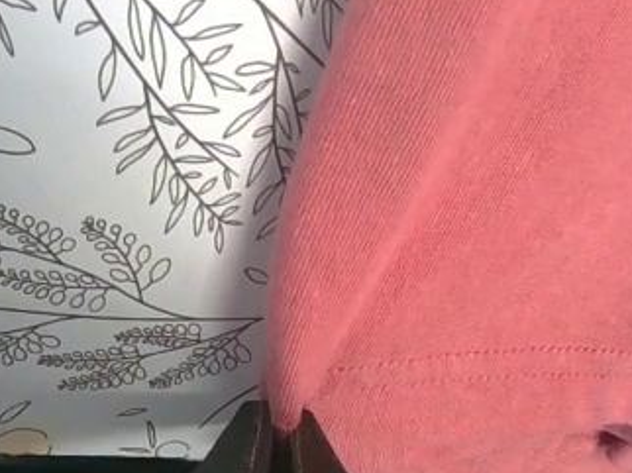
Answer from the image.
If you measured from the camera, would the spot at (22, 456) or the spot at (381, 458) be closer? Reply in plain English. The closer one is the spot at (22, 456).
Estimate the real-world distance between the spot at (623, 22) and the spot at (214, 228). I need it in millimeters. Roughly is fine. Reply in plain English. roughly 74 millimetres
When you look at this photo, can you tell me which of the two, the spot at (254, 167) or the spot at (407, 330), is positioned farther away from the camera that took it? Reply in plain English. The spot at (407, 330), by depth.
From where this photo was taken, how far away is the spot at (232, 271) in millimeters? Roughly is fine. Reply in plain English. I'd estimate 132 millimetres.
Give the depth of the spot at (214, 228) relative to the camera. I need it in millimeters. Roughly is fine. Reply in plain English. Roughly 125 millimetres from the viewpoint.
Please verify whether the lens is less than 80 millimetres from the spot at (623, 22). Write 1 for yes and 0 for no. 0
